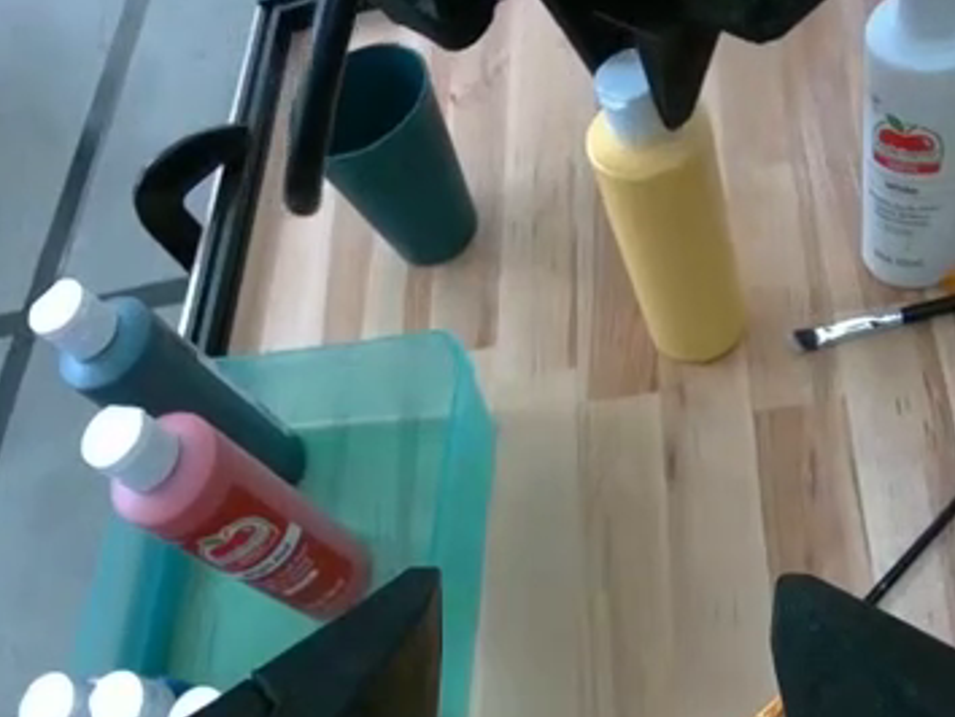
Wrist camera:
Could you check whether the dark round cup is right or left of the gripper in this image? Left
Which way, right or left, should the red bottle near (195, 491) be shifted to be centred horizontally in the image? Right
Along the horizontal axis, is the end effector left of the grey paint bottle near (130, 362)? No
Would you say the yellow-orange bottle near (656, 173) is to the left of my fingertips? No
In the image, should the grey paint bottle near (130, 362) move up or down to reach the dark round cup? Up
Does the red bottle near (195, 491) need to move down or up in the image so that it reaches the dark round cup? Up
If the gripper moves 200mm forward, will its fingertips undershoot the dark round cup? Yes
